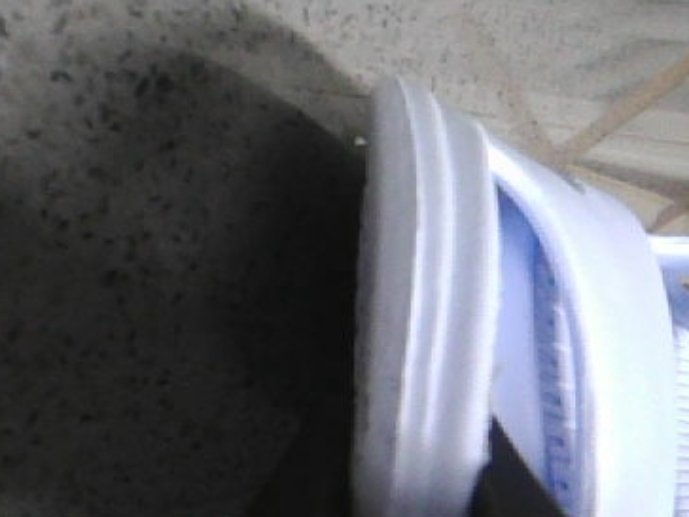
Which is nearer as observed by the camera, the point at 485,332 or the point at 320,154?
the point at 485,332

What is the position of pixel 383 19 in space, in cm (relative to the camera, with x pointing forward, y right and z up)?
(20.4, 0.9, 5.3)

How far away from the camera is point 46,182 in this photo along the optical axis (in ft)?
0.410

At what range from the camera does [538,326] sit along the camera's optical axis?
0.155 meters

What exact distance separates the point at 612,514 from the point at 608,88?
13.15 inches

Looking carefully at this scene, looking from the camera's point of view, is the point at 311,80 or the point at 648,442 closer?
the point at 648,442

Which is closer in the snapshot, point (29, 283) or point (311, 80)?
point (29, 283)

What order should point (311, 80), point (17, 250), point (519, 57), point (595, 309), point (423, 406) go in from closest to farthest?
point (423, 406) → point (17, 250) → point (595, 309) → point (311, 80) → point (519, 57)

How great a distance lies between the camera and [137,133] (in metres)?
0.139

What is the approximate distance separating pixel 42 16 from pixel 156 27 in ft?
0.072

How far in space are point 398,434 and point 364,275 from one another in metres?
0.021

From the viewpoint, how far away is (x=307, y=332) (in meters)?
0.201

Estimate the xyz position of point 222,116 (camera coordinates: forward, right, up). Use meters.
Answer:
(0.157, -0.020, 0.024)

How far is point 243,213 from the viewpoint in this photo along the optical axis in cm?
16.9

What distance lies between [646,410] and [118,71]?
9.5 cm

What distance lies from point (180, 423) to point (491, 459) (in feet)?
0.265

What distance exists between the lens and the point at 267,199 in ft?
0.575

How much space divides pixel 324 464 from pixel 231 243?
0.079 meters

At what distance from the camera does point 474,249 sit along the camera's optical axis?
10.2 centimetres

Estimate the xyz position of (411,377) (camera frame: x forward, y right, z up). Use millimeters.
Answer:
(94, 7, -12)

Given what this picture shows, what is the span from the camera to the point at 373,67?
0.204m

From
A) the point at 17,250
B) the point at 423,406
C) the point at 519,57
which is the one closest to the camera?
the point at 423,406

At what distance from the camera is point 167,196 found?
0.486ft
